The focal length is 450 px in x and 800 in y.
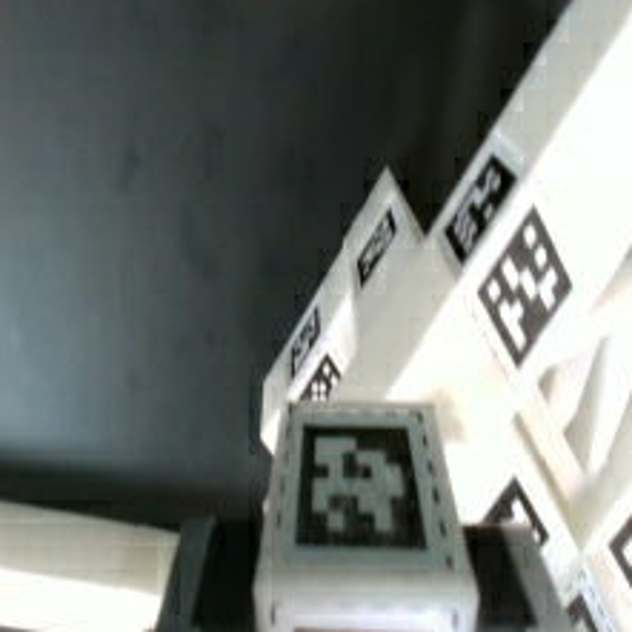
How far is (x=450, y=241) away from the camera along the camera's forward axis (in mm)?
138

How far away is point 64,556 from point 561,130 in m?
0.252

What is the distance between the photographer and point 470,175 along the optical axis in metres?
0.144

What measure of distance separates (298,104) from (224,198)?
0.146 feet

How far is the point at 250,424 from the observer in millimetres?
248

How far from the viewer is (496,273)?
4.90 inches

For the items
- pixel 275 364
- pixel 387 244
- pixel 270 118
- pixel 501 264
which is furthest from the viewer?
pixel 275 364

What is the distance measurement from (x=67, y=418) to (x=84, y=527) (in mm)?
35

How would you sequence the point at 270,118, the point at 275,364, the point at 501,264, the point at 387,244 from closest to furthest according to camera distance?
the point at 501,264 < the point at 387,244 < the point at 270,118 < the point at 275,364

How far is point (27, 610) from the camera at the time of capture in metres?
0.238

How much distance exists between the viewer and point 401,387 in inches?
5.18

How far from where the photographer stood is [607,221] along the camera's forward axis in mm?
122

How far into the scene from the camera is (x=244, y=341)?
0.237 m

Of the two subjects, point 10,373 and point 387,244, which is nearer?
point 387,244

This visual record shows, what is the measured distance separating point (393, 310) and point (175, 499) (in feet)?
0.529

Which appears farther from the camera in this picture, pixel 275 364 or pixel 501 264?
pixel 275 364

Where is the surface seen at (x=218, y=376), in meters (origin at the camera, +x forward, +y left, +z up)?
(0.241, 0.052, -0.018)

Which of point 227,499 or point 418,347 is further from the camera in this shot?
point 227,499

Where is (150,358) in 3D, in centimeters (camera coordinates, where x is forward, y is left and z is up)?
(23.8, 8.7, -1.3)

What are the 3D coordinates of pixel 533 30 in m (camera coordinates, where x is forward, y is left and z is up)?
(0.206, -0.100, 0.074)

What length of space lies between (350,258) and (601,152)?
0.108 m

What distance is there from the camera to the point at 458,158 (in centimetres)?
21.8

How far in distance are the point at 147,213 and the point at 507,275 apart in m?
0.167
